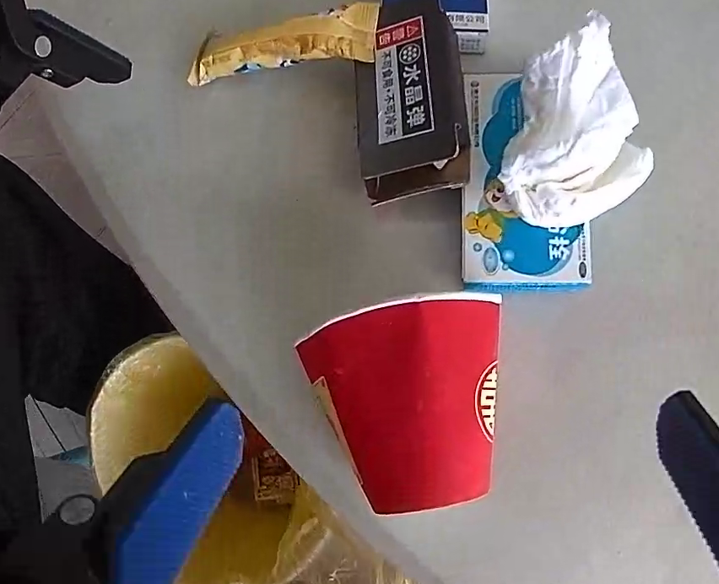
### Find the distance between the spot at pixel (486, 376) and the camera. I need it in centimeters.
That's 20.8 centimeters.

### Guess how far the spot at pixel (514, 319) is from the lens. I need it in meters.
0.249 meters, roughly.

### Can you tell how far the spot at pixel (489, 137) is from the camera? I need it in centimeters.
24.1 centimeters from the camera.

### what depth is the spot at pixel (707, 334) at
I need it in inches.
9.2 inches or so.

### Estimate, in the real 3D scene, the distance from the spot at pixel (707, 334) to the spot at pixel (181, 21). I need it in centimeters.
Close to 37.7 centimeters.

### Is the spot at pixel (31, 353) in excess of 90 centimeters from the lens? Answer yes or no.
No.

